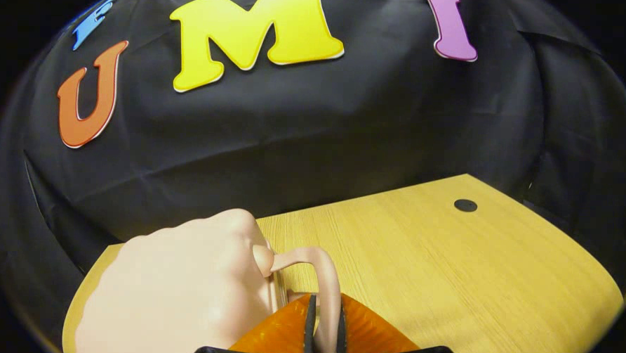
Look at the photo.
1. Could you estimate how far pixel 410,179 is from the camera, in cm?
The camera is separated from pixel 410,179 by 46.5 cm.
2. Pixel 278,114 is how far from the camera, in cm?
The range from the camera to pixel 278,114 is 36.2 cm.
3. what is distance of pixel 236,168 to the camera
(in cm)
Measured from the camera, pixel 236,168 is 38.1 cm away.
4. Quick one: depth of pixel 422,336, in cm?
The camera depth at pixel 422,336 is 14.8 cm.
5. how far away is pixel 419,60 from pixel 422,336
(in cm)
A string stretched from pixel 422,336 to pixel 419,60 would measure 51.8 cm.
6. I want to know how far pixel 404,95 is from the camera. (in cm)
Relative to the camera, pixel 404,95 sits at a depth of 38.8 cm.
